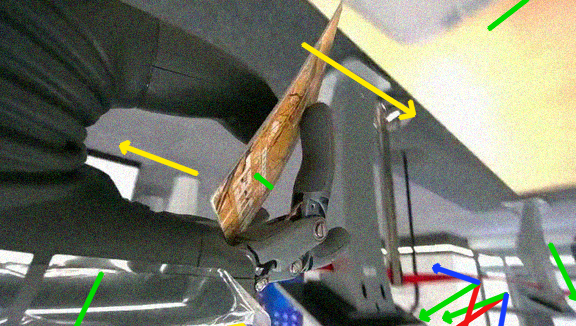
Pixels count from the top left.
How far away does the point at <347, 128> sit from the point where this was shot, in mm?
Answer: About 1237 mm from the camera.
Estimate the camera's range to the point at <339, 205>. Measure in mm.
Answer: The depth is 1108 mm.
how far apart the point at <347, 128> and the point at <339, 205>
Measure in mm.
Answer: 336 mm or so.
